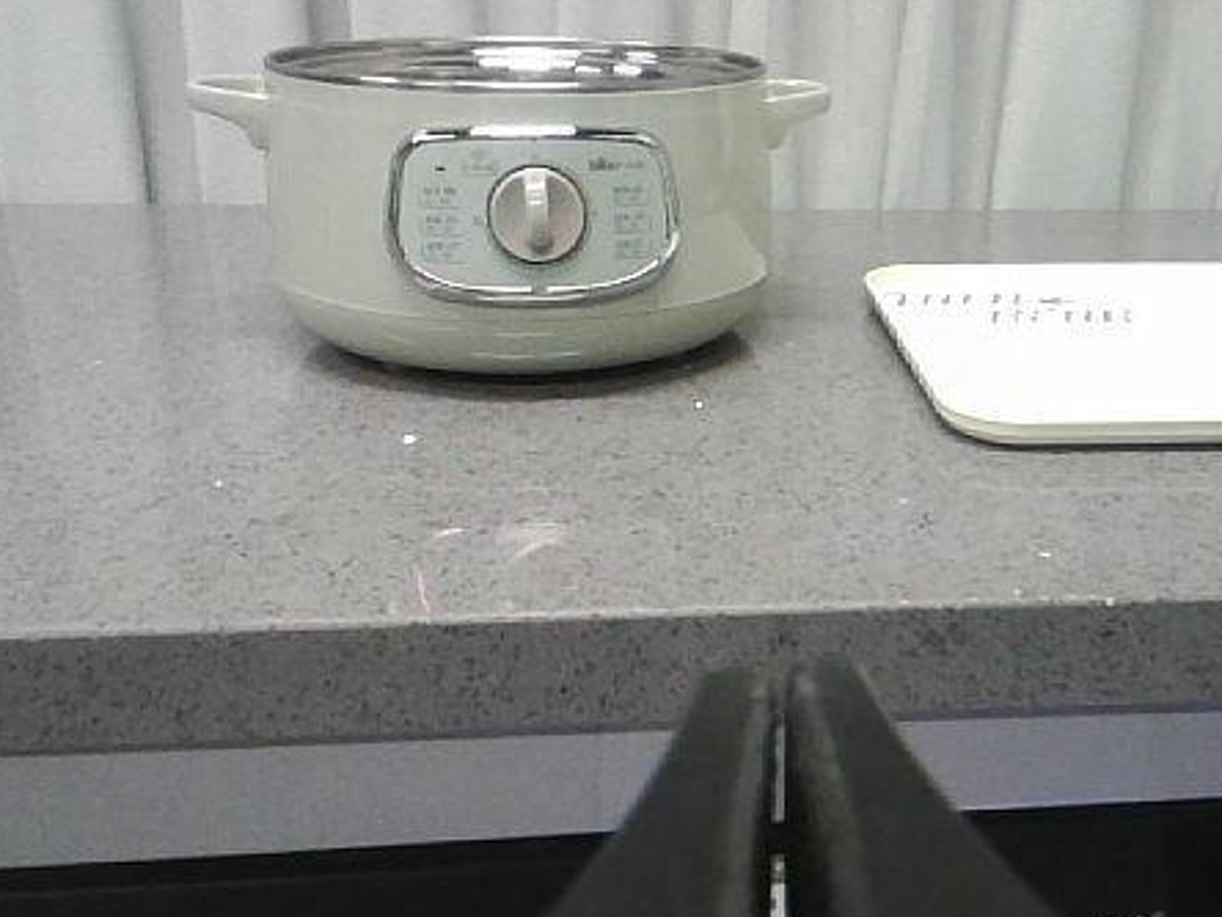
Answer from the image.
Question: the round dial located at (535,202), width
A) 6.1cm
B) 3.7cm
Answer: B

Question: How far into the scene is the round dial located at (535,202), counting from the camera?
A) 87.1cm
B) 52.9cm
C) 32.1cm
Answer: B

